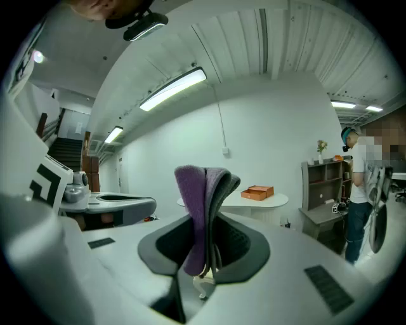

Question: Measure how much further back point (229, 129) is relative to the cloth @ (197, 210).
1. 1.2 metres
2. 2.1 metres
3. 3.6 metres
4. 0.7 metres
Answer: 1

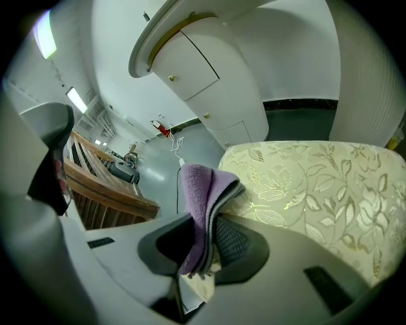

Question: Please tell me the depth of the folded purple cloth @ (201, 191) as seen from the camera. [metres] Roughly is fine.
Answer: 0.1 metres.

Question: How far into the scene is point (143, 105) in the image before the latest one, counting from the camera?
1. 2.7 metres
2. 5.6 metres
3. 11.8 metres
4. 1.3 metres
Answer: 4

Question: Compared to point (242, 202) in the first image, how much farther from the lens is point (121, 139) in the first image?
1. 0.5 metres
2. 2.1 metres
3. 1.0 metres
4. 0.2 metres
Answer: 2

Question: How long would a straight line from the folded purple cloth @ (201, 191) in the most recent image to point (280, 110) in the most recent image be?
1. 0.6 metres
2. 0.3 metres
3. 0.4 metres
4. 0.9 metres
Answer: 4

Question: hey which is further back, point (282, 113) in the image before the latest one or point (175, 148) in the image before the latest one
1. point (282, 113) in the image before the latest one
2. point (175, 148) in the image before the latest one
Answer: 2

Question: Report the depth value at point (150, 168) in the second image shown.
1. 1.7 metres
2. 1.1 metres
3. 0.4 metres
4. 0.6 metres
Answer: 1

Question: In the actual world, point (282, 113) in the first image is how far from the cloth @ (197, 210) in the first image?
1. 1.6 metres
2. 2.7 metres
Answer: 1

